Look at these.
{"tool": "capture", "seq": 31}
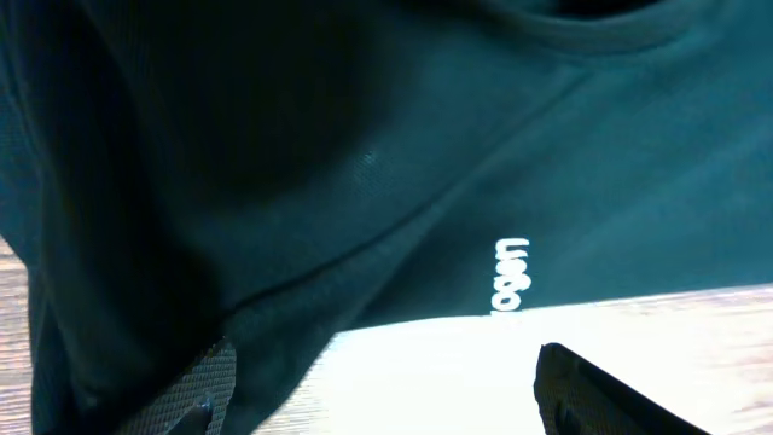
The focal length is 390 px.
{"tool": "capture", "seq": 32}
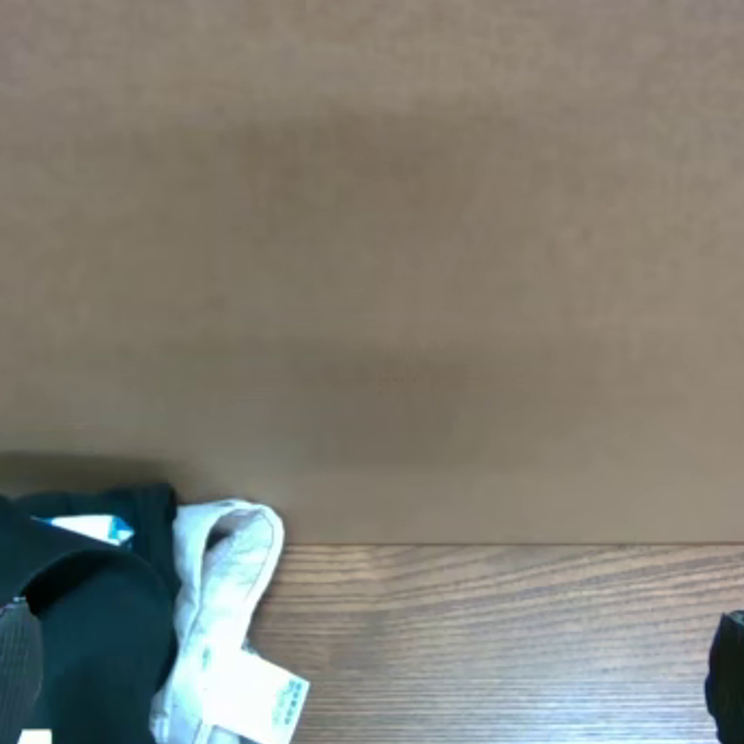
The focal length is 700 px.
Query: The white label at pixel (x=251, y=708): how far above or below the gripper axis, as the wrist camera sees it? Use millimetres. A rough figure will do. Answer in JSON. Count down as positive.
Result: {"down_mm": 234}
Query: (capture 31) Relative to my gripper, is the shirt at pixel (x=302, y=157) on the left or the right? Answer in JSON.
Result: {"value": "left"}
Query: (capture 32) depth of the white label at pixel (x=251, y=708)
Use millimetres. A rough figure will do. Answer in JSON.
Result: {"value_mm": 360}
